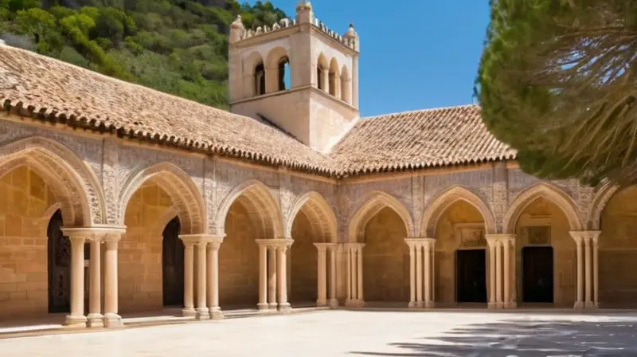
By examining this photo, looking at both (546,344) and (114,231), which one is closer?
(546,344)

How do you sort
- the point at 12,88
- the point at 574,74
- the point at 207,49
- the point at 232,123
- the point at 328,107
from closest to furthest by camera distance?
the point at 574,74
the point at 12,88
the point at 232,123
the point at 328,107
the point at 207,49

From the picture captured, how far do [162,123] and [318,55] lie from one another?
10023mm

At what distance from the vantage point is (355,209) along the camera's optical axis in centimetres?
2334

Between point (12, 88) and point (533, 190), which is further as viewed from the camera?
point (533, 190)

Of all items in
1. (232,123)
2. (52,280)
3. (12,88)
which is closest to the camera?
(12,88)

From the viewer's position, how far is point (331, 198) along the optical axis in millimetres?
23375

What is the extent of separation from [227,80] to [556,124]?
45398mm

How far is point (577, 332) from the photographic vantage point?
45.7ft

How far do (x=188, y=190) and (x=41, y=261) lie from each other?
11.5 feet

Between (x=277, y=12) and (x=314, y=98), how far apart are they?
38.8 metres

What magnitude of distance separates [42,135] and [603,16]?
32.0ft

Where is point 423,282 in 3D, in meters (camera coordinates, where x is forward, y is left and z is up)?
(22.52, -2.94, -2.91)

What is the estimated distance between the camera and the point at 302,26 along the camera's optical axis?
85.9ft

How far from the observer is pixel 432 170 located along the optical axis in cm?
2208

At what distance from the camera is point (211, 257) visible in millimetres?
18562

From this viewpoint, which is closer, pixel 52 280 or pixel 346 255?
pixel 52 280

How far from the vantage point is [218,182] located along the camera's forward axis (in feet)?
61.4

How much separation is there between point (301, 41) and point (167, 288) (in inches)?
372

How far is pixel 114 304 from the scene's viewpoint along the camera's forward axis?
15.7 metres

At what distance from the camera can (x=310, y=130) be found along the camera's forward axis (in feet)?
83.9

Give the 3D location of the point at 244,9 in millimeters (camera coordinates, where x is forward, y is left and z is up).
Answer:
(65125, 5974, 13660)

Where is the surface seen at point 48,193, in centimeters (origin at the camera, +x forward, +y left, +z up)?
(1786, 601, -33)
